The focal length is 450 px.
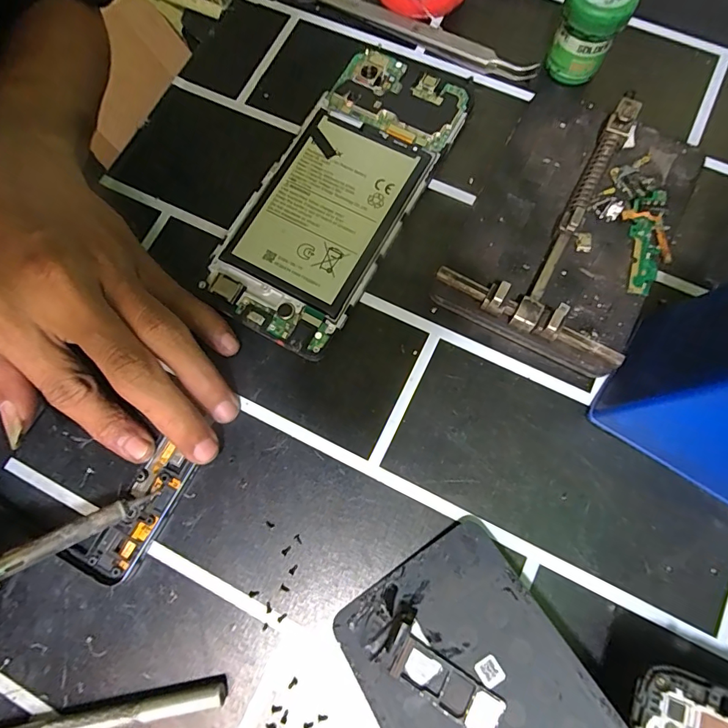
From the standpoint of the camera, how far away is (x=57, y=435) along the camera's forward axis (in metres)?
0.20

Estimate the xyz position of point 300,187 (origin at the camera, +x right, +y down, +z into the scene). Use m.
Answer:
(-0.031, -0.088, 0.222)

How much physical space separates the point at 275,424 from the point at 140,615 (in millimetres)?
94

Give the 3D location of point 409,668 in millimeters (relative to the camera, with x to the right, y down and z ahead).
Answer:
(17, 115, 168)

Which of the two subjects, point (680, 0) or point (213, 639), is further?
point (680, 0)

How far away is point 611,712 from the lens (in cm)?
14.7

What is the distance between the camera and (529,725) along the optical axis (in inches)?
6.01

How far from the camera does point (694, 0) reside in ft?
0.91

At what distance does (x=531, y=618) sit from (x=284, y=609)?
96 millimetres

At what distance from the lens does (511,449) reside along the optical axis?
7.69 inches

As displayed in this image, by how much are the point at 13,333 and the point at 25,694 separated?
14.4 centimetres

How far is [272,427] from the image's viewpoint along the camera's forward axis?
7.93 inches

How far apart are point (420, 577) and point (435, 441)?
0.181 ft

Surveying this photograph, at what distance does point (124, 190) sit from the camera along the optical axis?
0.23 m

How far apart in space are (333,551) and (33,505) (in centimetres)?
13.4

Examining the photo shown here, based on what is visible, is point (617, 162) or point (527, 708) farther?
point (617, 162)

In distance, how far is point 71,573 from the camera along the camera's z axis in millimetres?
190

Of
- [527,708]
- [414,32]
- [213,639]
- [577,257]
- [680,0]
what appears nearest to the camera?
[527,708]

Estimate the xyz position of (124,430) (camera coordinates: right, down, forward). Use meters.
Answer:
(-0.104, 0.029, 0.194)

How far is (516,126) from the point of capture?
231 mm

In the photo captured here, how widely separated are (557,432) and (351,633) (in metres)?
0.12

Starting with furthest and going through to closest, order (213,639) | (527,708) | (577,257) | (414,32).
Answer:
(414,32)
(577,257)
(213,639)
(527,708)
